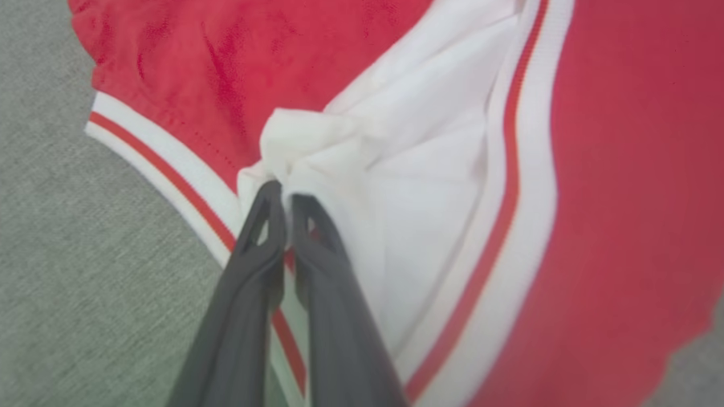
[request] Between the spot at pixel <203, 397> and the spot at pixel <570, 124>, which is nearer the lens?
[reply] The spot at pixel <203, 397>
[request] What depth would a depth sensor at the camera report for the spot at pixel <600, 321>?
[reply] 120 mm
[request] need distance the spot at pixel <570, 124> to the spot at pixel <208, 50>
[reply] 125 mm
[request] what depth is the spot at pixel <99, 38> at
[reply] 136 mm
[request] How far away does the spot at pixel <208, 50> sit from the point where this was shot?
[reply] 134 mm
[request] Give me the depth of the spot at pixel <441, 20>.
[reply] 131 mm
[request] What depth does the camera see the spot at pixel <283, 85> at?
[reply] 134 mm
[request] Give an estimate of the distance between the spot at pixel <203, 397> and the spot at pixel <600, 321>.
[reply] 109 mm
